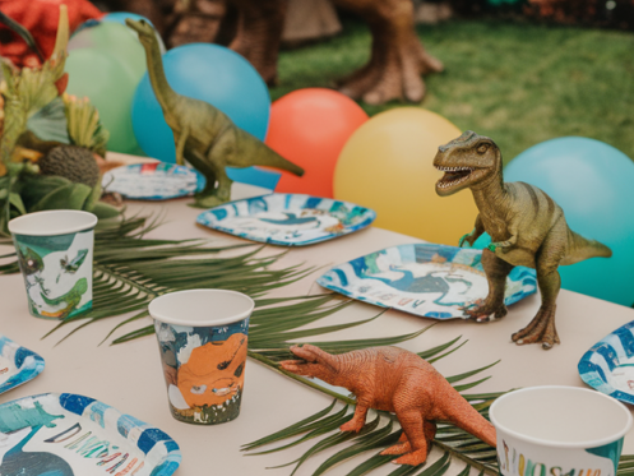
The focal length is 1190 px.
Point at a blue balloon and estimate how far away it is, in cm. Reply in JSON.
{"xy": [595, 212], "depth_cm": 148.2}
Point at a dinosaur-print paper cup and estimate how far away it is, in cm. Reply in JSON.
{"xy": [556, 470], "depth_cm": 59.4}
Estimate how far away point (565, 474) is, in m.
0.59
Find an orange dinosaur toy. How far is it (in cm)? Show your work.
Position in the image: (394, 396)
Edges: (292, 349), (496, 440)
Apparent size = √((496 − 292)² + (440 − 349)²) = 223 px
True size ≈ 13.4 cm
Distance = focal length × true size / apparent size = 1190 × 13.4 / 223 = 71.5 cm
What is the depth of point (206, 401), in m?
0.74
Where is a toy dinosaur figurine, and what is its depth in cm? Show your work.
Position in the image: (512, 232)
Edges: (462, 135), (559, 342)
Apparent size = √((559 − 462)² + (342 − 135)²) = 229 px
True size ≈ 16.4 cm
Distance = focal length × true size / apparent size = 1190 × 16.4 / 229 = 85.2 cm
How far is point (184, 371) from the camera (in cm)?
73.6
